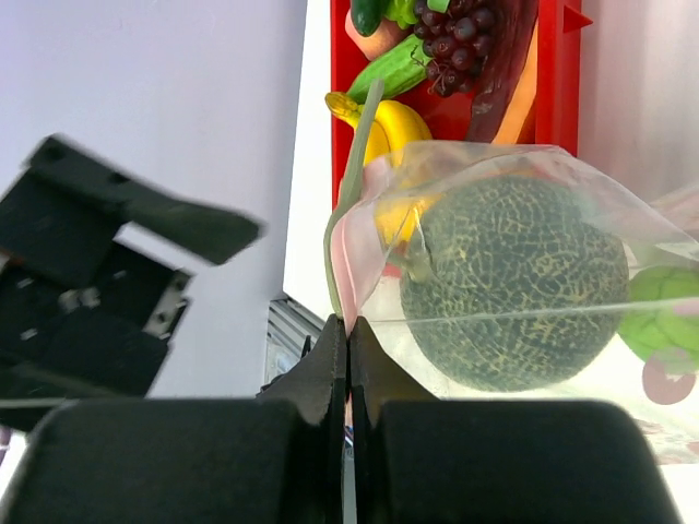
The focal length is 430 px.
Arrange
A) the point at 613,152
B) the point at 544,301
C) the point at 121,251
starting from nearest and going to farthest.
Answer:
1. the point at 544,301
2. the point at 121,251
3. the point at 613,152

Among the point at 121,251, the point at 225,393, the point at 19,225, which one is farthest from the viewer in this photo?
the point at 225,393

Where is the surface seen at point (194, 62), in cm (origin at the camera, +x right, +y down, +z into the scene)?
(-25.6, -32.8, 68.2)

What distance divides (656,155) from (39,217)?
1.314 feet

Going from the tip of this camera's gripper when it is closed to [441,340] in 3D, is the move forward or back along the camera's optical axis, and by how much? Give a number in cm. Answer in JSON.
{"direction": "forward", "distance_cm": 2.4}

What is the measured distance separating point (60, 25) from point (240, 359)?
636 millimetres

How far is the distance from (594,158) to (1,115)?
714 millimetres

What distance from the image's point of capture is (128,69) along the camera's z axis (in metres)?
0.632

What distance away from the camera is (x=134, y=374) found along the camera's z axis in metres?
0.202

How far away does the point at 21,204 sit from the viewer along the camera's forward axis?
0.194 metres

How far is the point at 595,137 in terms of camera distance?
354mm

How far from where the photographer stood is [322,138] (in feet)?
2.292

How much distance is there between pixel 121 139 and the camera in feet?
2.141

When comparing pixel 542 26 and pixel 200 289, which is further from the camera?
pixel 200 289

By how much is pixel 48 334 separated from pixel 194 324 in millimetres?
652

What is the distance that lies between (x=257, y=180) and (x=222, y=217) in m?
0.640

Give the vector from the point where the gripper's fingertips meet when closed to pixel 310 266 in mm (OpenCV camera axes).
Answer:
(-74, -19, 607)

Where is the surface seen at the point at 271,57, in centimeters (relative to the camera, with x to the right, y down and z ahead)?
(-14.6, -37.0, 75.1)

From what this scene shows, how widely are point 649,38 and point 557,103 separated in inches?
3.63

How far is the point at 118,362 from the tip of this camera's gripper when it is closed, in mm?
123

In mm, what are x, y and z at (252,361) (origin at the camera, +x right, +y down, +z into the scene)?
(-217, 204, 918)

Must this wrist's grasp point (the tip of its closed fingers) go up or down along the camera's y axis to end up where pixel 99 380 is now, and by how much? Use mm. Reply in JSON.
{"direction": "down", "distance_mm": 33}

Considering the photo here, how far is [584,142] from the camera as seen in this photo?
14.25 inches

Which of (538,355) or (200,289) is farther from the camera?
(200,289)

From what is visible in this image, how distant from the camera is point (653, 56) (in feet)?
1.044

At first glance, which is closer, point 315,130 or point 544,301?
point 544,301

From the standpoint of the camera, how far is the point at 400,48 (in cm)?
46.6
